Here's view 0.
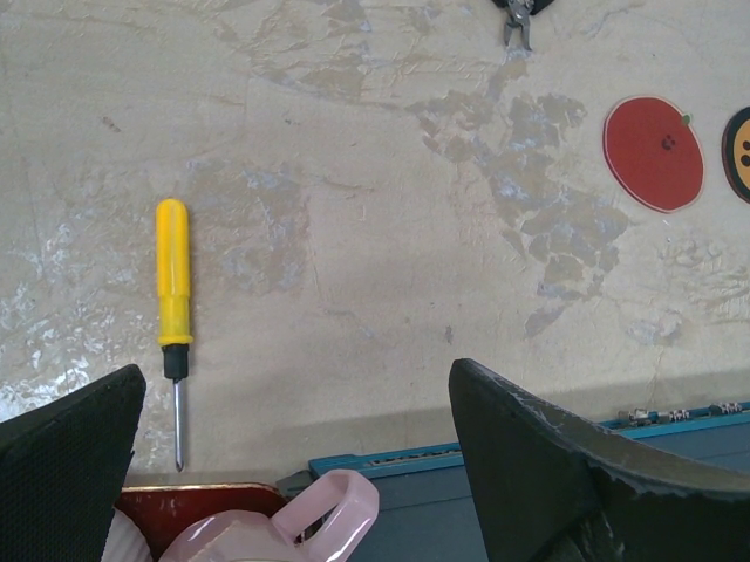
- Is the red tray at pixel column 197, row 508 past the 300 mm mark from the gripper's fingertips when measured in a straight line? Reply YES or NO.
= NO
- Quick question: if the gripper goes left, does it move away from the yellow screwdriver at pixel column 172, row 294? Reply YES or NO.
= NO
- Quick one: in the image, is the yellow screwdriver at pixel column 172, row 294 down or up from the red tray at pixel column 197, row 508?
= up
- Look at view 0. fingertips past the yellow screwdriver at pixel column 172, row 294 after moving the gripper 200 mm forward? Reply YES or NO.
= YES
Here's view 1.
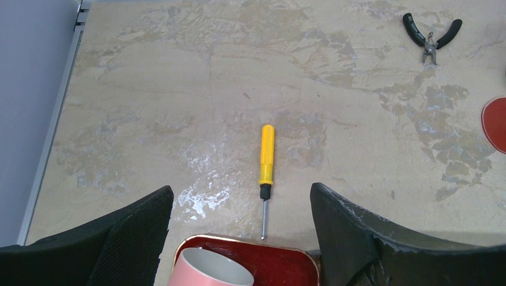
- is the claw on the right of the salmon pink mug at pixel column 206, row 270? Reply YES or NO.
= YES
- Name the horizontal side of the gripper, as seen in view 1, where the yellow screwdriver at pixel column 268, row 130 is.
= right
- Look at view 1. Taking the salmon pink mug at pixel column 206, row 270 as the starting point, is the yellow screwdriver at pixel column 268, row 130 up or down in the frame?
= up
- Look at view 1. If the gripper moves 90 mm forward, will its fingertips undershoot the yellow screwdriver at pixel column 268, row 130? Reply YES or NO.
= YES
